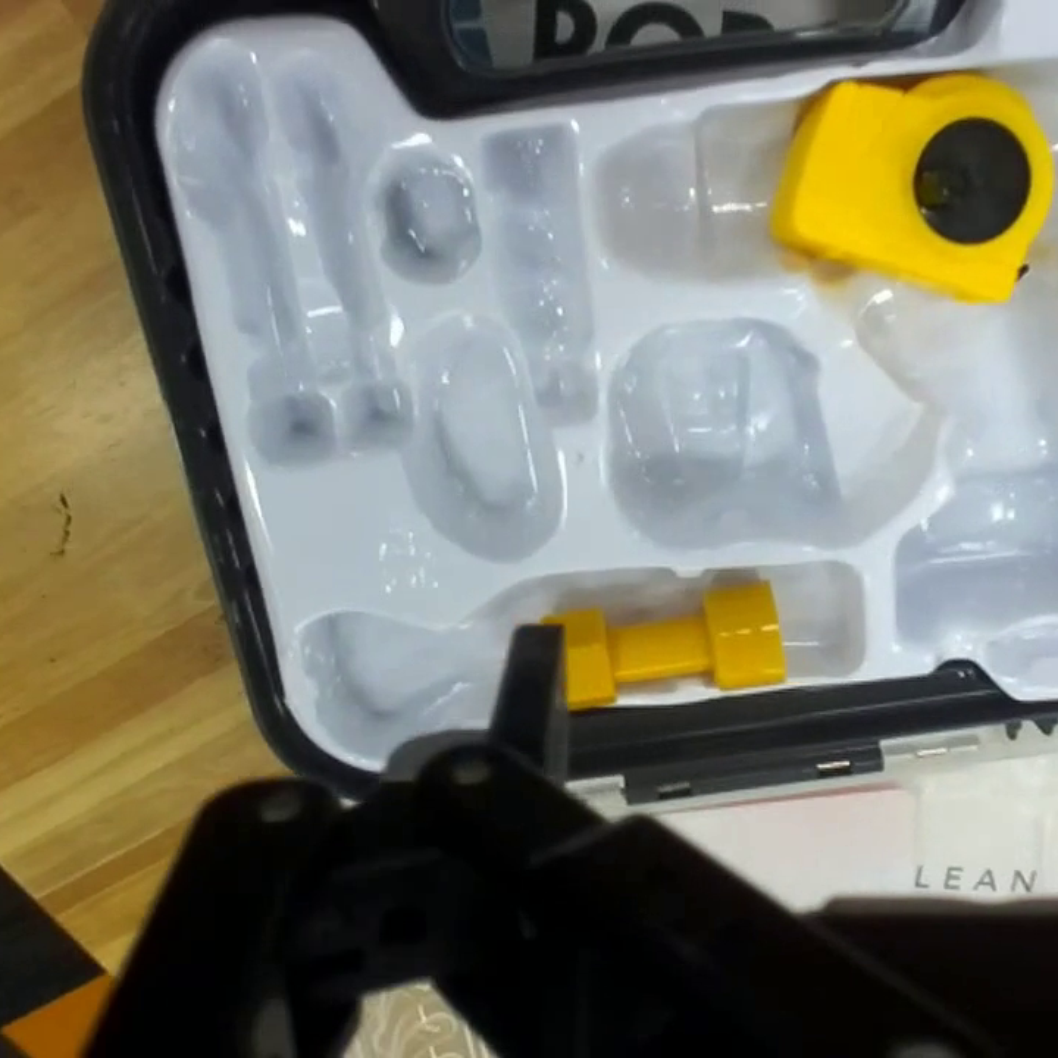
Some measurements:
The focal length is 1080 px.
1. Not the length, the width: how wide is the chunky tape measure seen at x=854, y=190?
Just about 68 mm.
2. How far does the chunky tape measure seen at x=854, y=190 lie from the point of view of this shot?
The camera is 271 mm from the chunky tape measure seen at x=854, y=190.
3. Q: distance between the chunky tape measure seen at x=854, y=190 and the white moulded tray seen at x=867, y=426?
That's roughly 67 mm.
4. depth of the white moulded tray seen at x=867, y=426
Around 306 mm.
